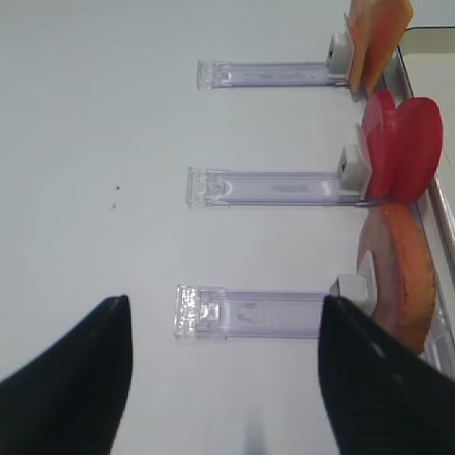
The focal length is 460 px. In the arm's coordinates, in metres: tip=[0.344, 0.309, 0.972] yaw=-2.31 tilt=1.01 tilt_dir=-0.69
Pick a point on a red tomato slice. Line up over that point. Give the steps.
Red tomato slice: pixel (420, 120)
Spot straight below the gripper: (246, 450)
Gap right in the picture ≈ 0.132 m
Gap up in the picture ≈ 0.194 m
Picture right, in the arm's axes = (cos(yaw), sin(yaw)) = (cos(-2.31), sin(-2.31)) = (-0.674, -0.739)
Picture up, in the arm's axes = (-sin(yaw), cos(yaw)) = (0.739, -0.674)
Move = gap right · picture right + gap up · picture up = 0.132 · (-0.674, -0.739) + 0.194 · (0.739, -0.674) = (0.054, -0.228) m
New position = tip + move = (0.344, 0.309) + (0.054, -0.228) = (0.398, 0.081) m
Length of the move = √(0.054² + (-0.228)²) = 0.234 m
Lined up before the move (within 0.02 m)? 0.234 ≥ 0.02, so no
